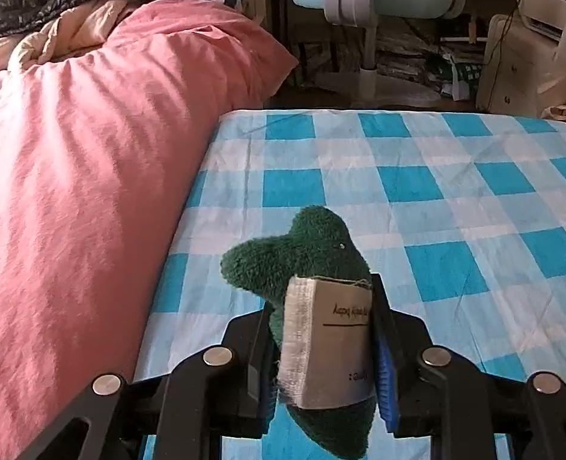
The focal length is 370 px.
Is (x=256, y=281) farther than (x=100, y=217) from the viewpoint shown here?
No

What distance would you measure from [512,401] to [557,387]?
1.1 centimetres

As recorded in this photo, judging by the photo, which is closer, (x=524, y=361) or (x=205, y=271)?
(x=524, y=361)

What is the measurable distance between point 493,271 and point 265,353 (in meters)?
0.237

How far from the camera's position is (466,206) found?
307 mm

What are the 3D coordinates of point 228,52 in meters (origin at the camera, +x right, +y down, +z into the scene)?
(-0.095, -0.286, 0.551)

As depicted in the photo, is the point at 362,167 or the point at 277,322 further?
the point at 362,167

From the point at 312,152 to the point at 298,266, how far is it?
0.303m

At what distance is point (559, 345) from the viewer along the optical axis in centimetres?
19.7

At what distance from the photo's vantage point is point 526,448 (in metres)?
0.053

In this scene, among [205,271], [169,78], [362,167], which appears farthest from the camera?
[169,78]

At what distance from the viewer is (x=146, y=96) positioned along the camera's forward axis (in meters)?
0.387

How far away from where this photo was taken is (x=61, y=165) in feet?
0.958

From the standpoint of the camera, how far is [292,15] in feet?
4.709

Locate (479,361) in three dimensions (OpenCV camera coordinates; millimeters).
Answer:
(122, 88, 202)

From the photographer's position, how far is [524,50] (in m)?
0.904

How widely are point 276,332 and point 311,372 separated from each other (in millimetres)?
15

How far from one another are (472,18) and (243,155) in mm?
1542

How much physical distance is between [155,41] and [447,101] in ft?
4.267

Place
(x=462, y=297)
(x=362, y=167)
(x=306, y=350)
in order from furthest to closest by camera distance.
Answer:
(x=362, y=167)
(x=462, y=297)
(x=306, y=350)

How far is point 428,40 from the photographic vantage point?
141.2cm

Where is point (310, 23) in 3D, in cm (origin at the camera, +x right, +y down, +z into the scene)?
(10.7, -90.1, 144.2)

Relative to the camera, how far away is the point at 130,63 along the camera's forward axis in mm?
456
